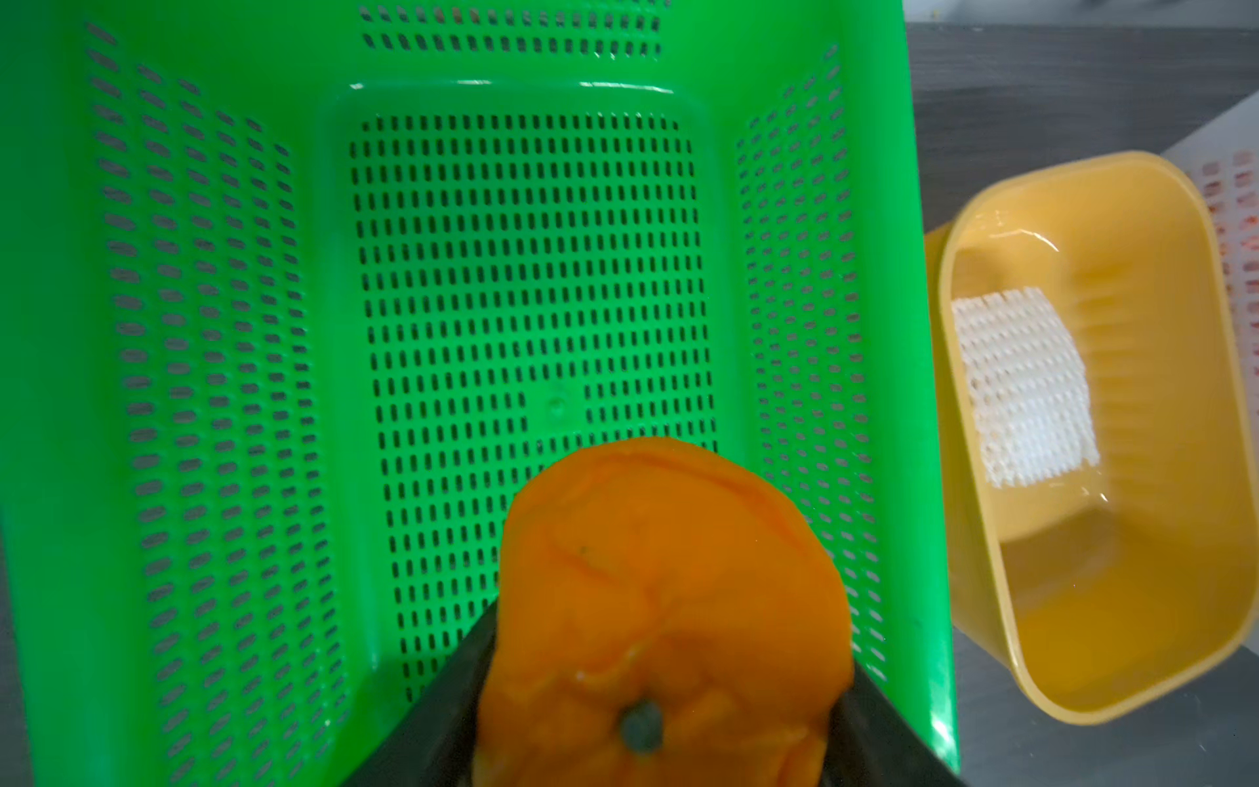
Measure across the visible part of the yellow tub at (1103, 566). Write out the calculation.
True size ≈ 24.5 cm
Edge pixels: (1076, 162), (1117, 715)
Size in the image = √((1117 − 1076)² + (715 − 162)²) = 555 px
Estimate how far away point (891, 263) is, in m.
0.15
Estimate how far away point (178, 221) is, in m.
0.15
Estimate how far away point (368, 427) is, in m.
0.21
